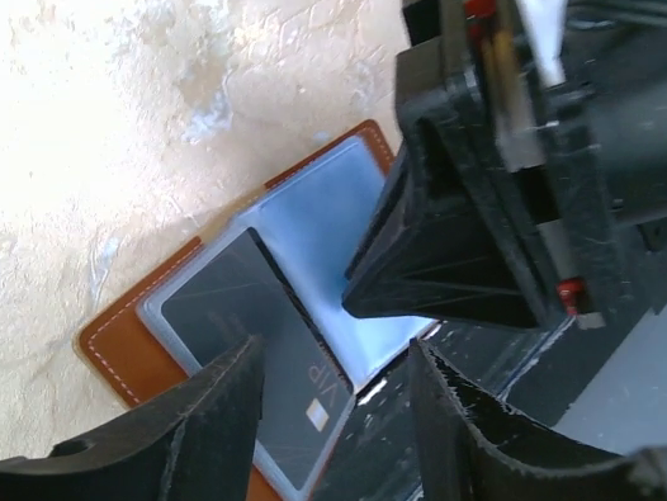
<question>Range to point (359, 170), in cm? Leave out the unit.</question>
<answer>21.4</answer>
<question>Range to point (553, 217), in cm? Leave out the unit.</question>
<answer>12.2</answer>
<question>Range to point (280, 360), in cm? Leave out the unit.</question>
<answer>18.6</answer>
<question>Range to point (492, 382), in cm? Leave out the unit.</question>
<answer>27.0</answer>
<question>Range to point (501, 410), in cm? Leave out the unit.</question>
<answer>8.8</answer>
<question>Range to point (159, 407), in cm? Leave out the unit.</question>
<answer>9.2</answer>
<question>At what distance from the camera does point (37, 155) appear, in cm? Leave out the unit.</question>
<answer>17.4</answer>
